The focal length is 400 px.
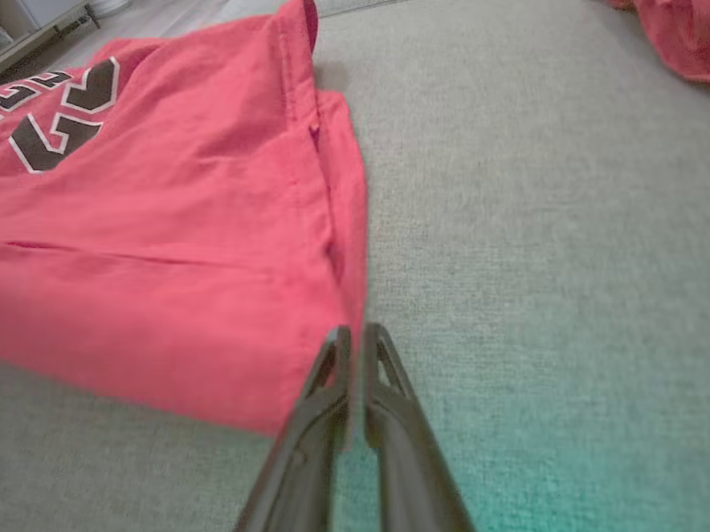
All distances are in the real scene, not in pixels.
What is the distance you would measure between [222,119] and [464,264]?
14.4cm

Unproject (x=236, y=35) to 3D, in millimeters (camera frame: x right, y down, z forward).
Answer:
(-69, -133, 240)

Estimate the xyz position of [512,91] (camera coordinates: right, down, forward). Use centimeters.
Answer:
(7.5, -8.3, 19.8)

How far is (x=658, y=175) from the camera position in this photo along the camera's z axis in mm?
146

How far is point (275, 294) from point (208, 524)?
0.076 m

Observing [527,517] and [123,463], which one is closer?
[527,517]

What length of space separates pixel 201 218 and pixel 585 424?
15.9cm

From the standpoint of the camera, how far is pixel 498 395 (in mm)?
112

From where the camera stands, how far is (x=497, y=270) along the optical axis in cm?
13.6

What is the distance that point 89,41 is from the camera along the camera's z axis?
94.41 inches

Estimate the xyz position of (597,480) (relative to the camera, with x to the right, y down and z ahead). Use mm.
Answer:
(62, 54, 94)

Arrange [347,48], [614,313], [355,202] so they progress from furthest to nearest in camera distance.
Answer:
[347,48], [355,202], [614,313]

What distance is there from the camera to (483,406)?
0.111 metres

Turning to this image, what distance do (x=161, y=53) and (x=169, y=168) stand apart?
0.097 meters

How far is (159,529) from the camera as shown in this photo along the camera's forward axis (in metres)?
0.111

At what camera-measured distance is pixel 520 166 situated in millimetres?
163

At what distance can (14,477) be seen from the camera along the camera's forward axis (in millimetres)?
132

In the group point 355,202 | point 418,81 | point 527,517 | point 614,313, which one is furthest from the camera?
point 418,81

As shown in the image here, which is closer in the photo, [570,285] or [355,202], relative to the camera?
[570,285]

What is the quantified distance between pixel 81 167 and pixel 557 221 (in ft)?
0.735

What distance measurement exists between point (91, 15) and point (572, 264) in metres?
3.482

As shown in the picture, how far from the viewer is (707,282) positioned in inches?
4.65

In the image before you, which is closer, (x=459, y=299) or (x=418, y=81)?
(x=459, y=299)
